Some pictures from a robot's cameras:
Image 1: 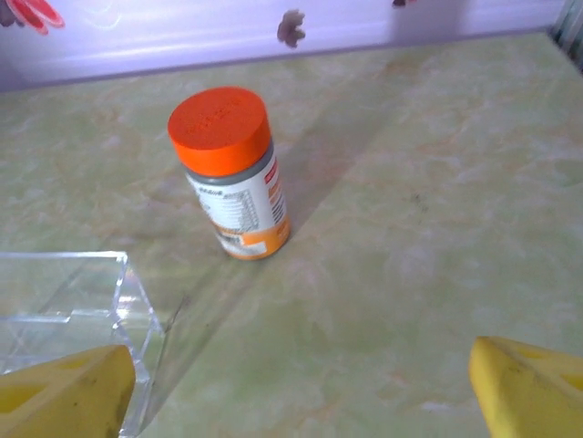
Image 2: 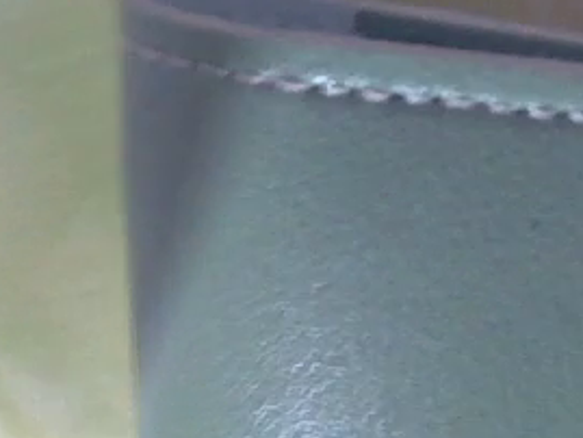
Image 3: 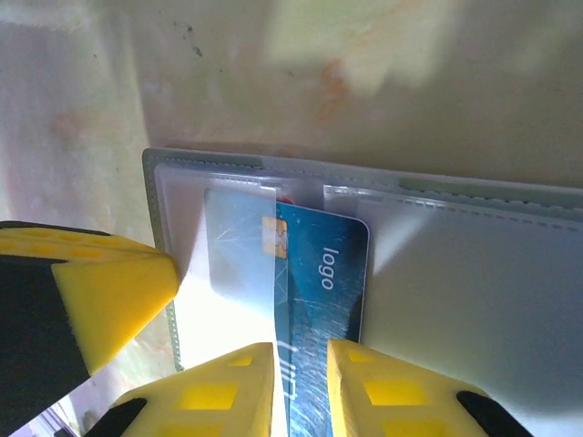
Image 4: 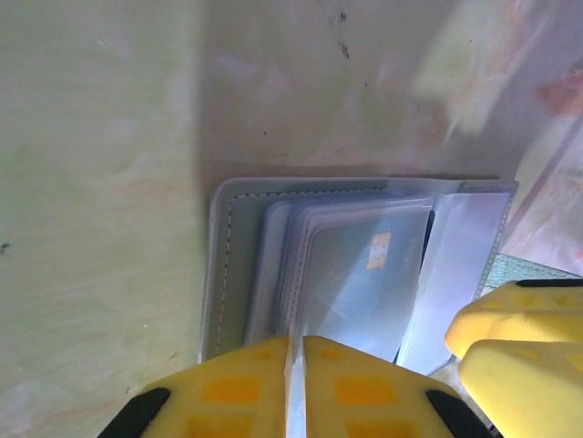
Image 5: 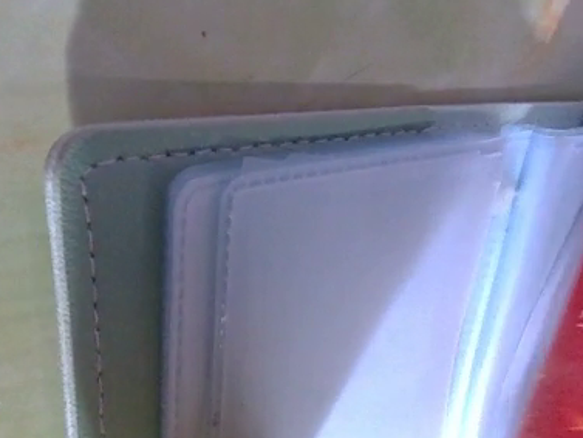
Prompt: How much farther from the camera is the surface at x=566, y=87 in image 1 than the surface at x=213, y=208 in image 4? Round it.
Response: 0.25 m

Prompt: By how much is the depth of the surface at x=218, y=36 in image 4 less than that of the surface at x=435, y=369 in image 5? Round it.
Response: 0.05 m

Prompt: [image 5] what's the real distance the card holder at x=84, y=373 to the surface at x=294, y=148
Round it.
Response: 0.04 m

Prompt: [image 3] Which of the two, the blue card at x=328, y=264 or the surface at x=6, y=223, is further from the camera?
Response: the surface at x=6, y=223

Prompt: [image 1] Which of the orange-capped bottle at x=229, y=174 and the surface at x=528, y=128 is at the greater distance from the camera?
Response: the surface at x=528, y=128

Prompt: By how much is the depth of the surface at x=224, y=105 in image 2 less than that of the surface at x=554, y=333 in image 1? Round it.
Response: 0.14 m

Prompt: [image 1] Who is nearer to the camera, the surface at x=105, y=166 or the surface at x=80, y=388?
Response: the surface at x=80, y=388

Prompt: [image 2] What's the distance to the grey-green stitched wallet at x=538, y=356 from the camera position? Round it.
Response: 0.06 m

